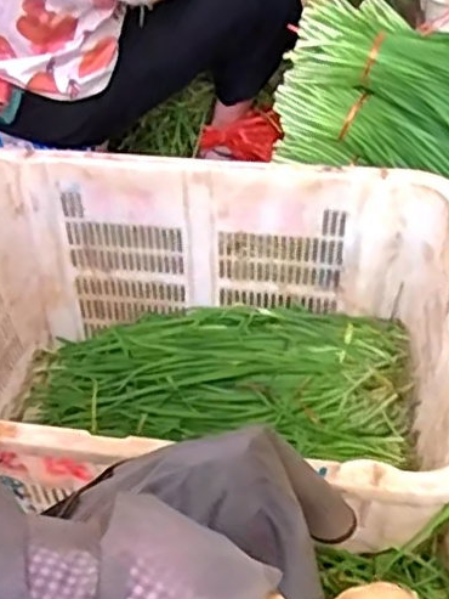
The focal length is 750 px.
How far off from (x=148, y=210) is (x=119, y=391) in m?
0.277

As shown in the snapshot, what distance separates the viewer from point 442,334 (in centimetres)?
90.0

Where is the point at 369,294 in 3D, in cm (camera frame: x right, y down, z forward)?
(20.4, -0.6, 107.7)

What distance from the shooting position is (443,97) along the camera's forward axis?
3.508ft

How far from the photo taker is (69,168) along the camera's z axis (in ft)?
3.308

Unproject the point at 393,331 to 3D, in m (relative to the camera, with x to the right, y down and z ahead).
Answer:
(0.238, 0.046, 1.077)

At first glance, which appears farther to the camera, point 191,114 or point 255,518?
point 191,114

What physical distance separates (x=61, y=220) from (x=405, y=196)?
0.474m

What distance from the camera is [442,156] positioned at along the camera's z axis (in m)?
1.085

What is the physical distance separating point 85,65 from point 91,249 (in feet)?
0.882

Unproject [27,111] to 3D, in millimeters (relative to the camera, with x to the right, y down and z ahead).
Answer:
(-306, -290, 1153)

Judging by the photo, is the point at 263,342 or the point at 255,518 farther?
the point at 263,342

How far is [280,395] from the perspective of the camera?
1.032 m

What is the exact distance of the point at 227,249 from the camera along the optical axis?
107.6cm

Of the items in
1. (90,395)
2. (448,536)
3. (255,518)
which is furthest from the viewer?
(90,395)

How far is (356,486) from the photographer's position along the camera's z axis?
63.2 cm

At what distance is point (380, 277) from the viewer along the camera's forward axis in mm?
1061

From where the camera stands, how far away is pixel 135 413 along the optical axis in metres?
1.081

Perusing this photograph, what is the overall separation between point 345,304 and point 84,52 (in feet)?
1.723

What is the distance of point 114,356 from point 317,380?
33.2 centimetres

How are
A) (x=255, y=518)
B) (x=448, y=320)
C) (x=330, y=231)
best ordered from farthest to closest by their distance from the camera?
(x=330, y=231), (x=448, y=320), (x=255, y=518)

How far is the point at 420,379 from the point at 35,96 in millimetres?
698

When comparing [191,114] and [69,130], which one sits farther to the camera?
[191,114]
